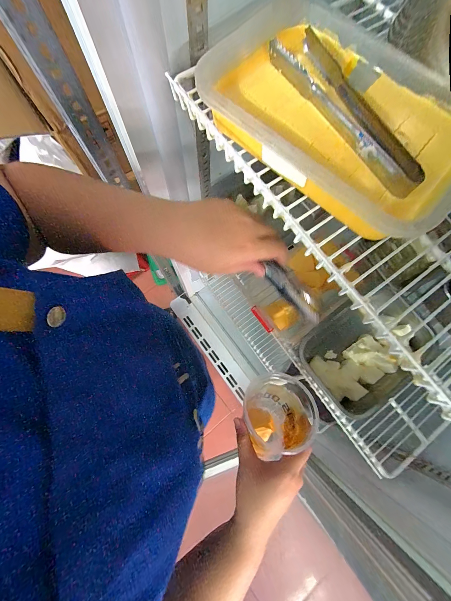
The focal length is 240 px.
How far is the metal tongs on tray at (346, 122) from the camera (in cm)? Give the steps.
Edges: (276, 38), (403, 198)
Physical size ≈ 18.0 cm
Size in pixels = √((403 − 276)² + (198 − 38)²) = 204 px
Distance from the camera = focal length × physical size / size in pixels = 240 × 18.0 / 204 = 21.2 cm
